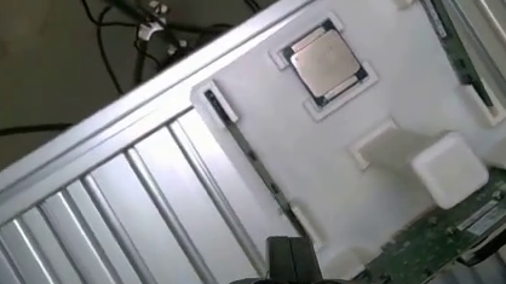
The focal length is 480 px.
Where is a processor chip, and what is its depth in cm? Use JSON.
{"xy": [326, 67], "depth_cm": 35.6}
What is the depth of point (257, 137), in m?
0.365
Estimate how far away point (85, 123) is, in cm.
37.0
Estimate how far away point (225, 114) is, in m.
0.347
